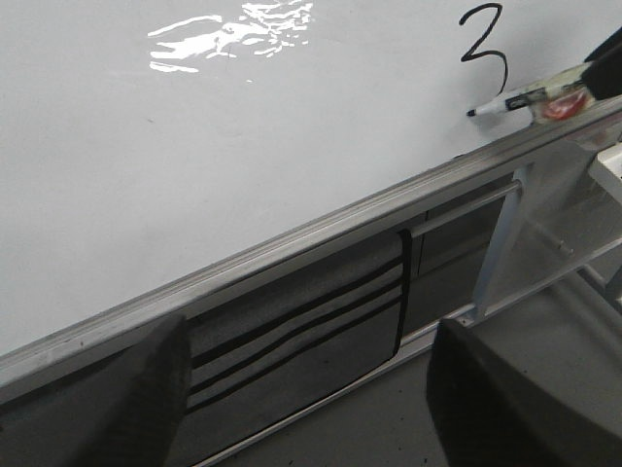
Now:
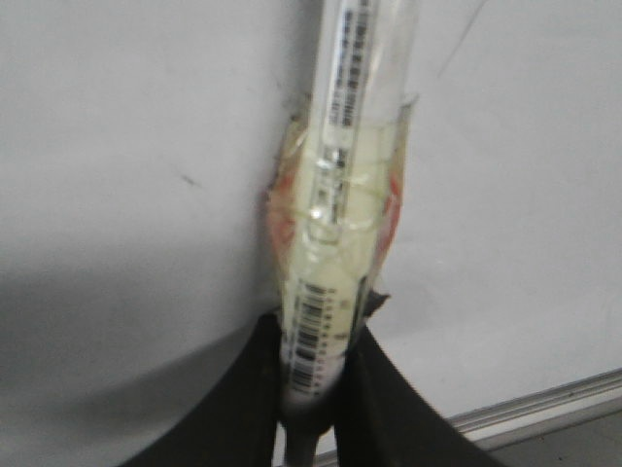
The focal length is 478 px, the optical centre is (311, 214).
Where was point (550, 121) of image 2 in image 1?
[276, 79]
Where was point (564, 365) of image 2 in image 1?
[348, 193]
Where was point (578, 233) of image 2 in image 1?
[315, 123]
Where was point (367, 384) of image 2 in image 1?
on the gripper
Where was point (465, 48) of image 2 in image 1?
[230, 60]
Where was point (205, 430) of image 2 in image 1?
on the gripper
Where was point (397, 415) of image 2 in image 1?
on the gripper
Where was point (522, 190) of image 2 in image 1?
[279, 108]
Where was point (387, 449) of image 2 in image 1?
on the gripper
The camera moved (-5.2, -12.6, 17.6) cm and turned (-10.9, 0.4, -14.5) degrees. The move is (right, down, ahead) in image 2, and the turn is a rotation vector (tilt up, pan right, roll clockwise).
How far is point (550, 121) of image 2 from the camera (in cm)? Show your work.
Match in image 1: (276, 79)
Lens distortion: small
With the camera's turn undone = (276, 79) rotated by (10.9, -0.4, 14.5) degrees = (320, -31)
Disparity in x = 320 − 550 = -230 px
Pixels from centre = 320 − 311 = 9 px
Depth = (focal length × move right − pixels from centre × move ahead) ÷ disparity = (478 × (-5.2) − 9 × 17.6) ÷ (-230) = (-2485.6 − 158.4) ÷ (-230) = -2644 ÷ (-230) = 11.5 cm
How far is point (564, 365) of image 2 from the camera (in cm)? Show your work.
Match in image 1: (348, 193)
Lens distortion: small
With the camera's turn undone = (348, 193) rotated by (10.9, -0.4, 14.5) degrees = (361, 111)
Disparity in y = 111 − 365 = -254 px
Pixels from centre = 111 − 214 = -103 px
Depth = (focal length × move down − pixels from centre × move ahead) ÷ disparity = (478 × (-12.6) − (-103) × 17.6) ÷ (-254) = (-6022.8 − (-1812.8)) ÷ (-254) = -4210 ÷ (-254) = 16.6 cm
